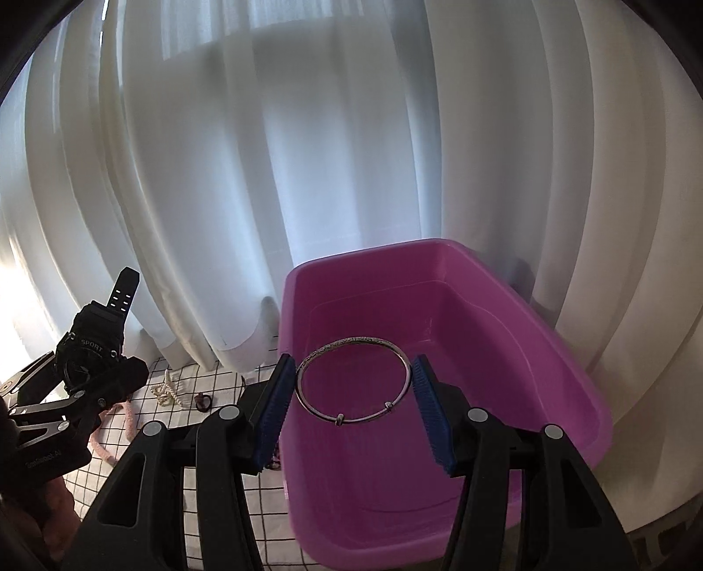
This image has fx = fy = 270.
Camera distance of the empty pink bin at column 440, row 316? Report lengths in centimeters. Return JSON.
Answer:
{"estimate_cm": 43.7}
Is the spot at column 501, row 151 more in the foreground than the spot at column 401, row 194? Return JSON.
Answer:
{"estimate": true}
Estimate the distance from the camera to the spot at column 281, row 110. Report lengths in centimeters. Return JSON.
Answer:
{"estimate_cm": 30.3}
